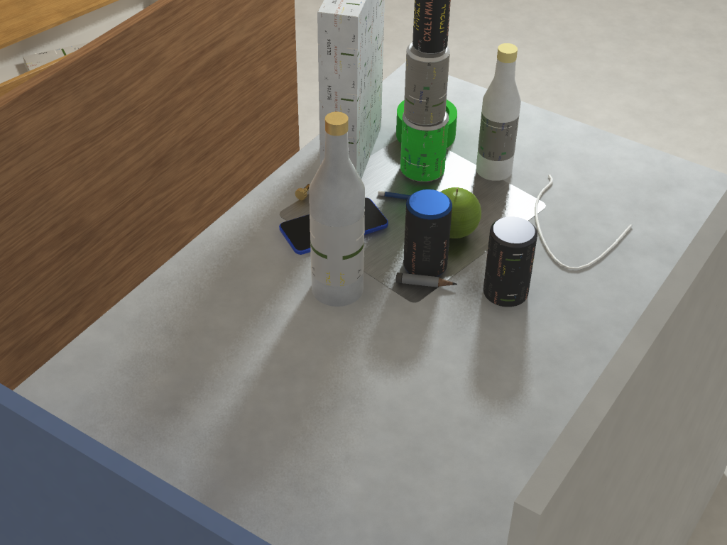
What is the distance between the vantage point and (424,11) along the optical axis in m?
1.63

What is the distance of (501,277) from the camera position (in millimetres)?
1573

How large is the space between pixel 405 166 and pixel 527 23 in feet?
6.34

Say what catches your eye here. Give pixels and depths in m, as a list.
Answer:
- bolt (302, 192): 1.775 m

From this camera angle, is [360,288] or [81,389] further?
[360,288]

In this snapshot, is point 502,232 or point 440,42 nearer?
point 502,232

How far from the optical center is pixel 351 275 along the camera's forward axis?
5.173 ft

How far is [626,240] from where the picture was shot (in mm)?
1725

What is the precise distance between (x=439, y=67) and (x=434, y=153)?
0.519 feet

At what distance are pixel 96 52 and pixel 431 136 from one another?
0.55m

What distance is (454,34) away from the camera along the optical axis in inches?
139.15

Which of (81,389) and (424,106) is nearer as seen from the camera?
(81,389)

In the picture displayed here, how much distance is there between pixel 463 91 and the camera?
2.03 meters

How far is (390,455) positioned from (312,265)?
0.32 meters

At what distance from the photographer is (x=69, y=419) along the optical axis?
1.45m

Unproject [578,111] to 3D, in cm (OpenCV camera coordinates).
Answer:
(62.1, -46.5, 322.4)

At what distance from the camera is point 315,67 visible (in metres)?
3.38

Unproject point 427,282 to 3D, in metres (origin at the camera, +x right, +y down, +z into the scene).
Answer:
(0.093, 0.014, 1.633)
